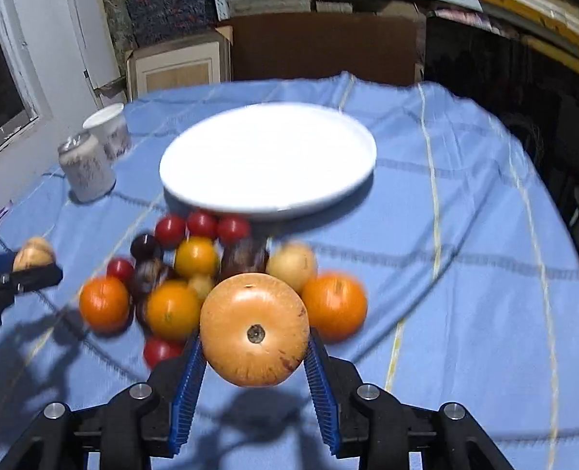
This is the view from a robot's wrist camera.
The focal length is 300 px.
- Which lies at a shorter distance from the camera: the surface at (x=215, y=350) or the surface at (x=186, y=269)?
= surface at (x=215, y=350)
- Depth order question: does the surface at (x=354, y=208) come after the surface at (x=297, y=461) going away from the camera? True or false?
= true
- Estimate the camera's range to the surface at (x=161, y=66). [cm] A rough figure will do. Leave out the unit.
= 127
